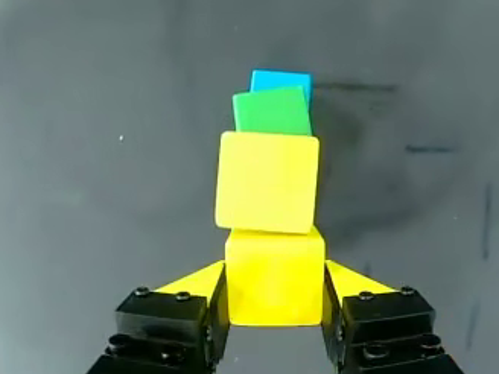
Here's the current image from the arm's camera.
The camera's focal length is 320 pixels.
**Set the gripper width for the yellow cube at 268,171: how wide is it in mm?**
30 mm

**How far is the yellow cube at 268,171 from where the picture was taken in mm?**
97 mm

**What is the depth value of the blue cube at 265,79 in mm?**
160 mm

